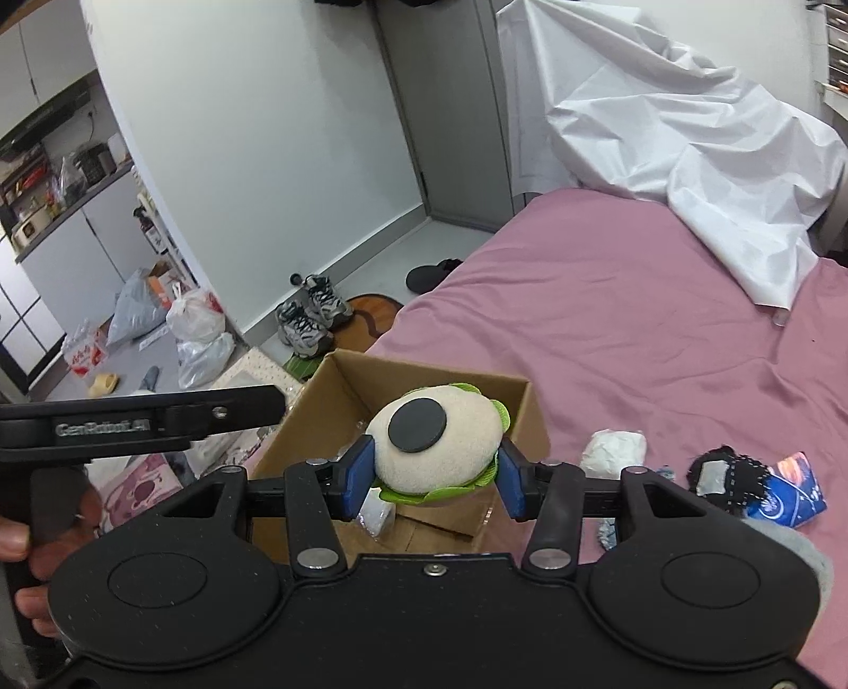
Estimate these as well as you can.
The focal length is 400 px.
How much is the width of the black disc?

Roughly 2.2 centimetres

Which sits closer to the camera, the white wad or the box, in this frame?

The white wad

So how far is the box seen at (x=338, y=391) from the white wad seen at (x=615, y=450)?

Roughly 20.7 centimetres

